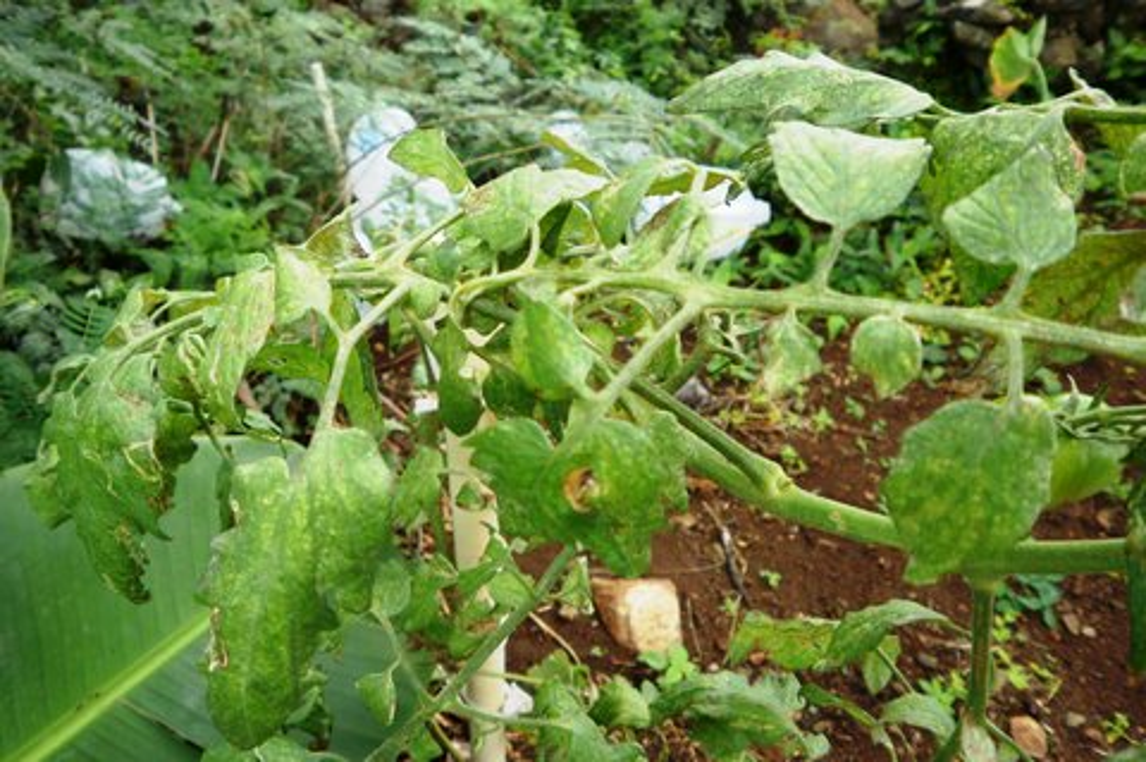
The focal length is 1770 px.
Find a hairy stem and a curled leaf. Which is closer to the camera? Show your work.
Hairy stem: pixel (347, 354), depth ≈ 55.9 cm
Curled leaf: pixel (970, 483), depth ≈ 49.4 cm
Comparison: 49.4 < 55.9
Closer to the camera: curled leaf
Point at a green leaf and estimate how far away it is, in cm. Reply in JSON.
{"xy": [290, 574], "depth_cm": 54.6}
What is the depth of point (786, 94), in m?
0.62
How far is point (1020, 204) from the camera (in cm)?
51.9
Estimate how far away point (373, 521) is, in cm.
54.4
